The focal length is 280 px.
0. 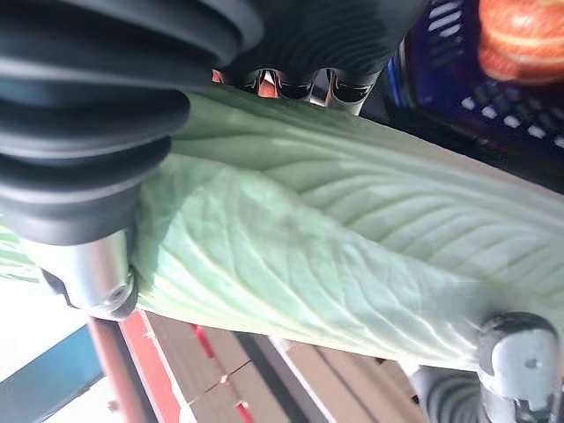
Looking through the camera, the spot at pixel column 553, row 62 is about 278 mm away.
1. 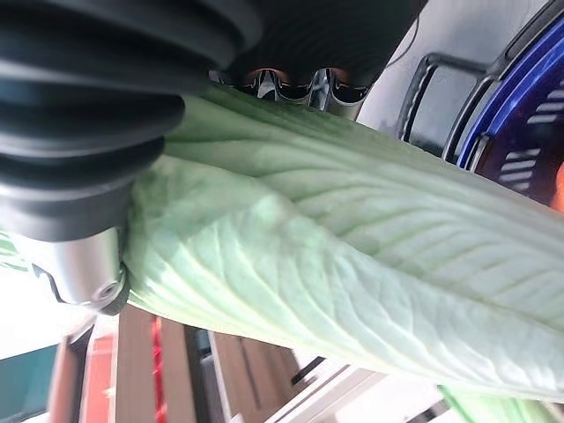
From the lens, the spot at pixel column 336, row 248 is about 86 mm away.
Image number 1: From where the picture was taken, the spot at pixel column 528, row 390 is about 96 mm away.
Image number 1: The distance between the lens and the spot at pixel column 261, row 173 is 87 mm.
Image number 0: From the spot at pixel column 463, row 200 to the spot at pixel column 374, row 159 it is 34 mm.
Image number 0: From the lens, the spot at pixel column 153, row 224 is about 80 mm away.
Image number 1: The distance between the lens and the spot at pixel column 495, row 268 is 94 mm.
